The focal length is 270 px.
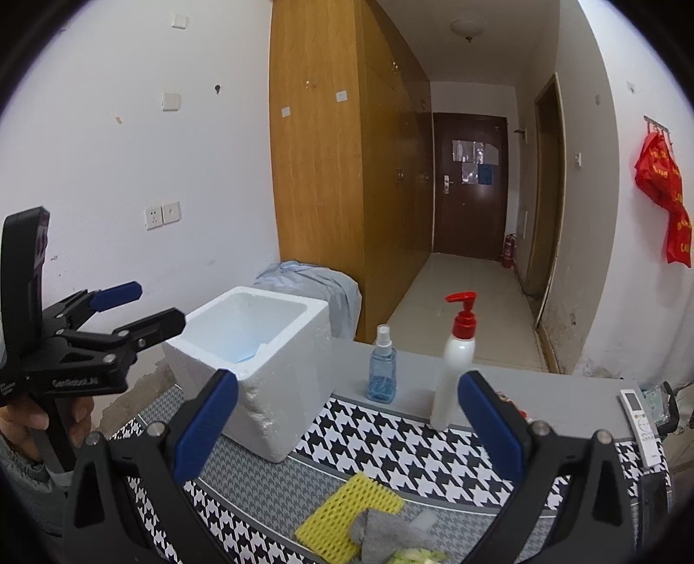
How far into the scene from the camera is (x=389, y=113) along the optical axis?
1464 mm

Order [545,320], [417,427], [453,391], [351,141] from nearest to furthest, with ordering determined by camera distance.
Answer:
[453,391] → [417,427] → [351,141] → [545,320]

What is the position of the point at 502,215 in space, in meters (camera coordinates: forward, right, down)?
(3.053, 2.098, -1.078)

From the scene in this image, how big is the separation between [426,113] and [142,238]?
319.2 cm

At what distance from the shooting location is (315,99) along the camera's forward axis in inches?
45.30

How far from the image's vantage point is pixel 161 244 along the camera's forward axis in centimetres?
92.5

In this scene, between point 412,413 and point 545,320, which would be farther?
point 545,320

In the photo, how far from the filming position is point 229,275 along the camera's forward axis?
1.325 metres

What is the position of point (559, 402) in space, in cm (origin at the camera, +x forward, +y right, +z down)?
(31.8, 36.4, 18.3)

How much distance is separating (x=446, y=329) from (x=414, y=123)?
6.335 feet

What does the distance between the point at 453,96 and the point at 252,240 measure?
3.329 meters

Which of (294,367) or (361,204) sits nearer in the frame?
(294,367)

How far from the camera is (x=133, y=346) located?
112 millimetres

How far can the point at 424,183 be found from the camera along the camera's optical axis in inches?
109.52

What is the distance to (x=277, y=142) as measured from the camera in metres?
1.356

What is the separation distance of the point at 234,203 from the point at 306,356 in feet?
4.013

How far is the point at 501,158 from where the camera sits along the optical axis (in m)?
2.742
